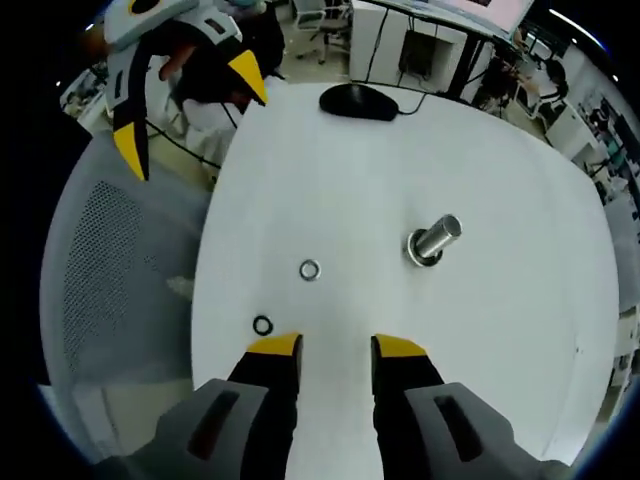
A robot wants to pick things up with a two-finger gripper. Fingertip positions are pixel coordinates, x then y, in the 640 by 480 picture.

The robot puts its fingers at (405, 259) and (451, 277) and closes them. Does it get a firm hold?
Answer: No

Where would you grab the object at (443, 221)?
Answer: [[417, 221], [447, 262]]

